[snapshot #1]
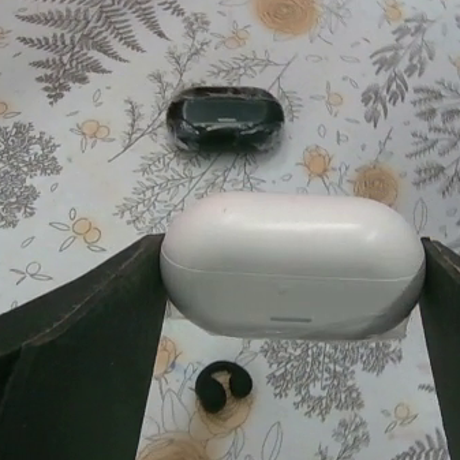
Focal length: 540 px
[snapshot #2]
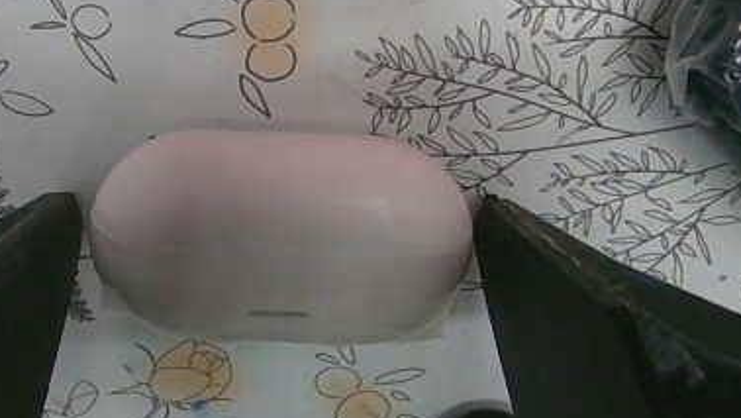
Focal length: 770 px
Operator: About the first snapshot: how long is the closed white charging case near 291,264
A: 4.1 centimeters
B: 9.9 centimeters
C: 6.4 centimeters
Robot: C: 6.4 centimeters
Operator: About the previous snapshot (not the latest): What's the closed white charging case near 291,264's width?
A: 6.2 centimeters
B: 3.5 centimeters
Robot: B: 3.5 centimeters
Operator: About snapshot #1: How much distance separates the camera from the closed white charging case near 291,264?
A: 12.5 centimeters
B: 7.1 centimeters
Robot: A: 12.5 centimeters
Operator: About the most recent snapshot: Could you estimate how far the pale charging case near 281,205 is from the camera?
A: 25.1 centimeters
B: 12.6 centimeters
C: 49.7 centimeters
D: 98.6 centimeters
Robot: B: 12.6 centimeters
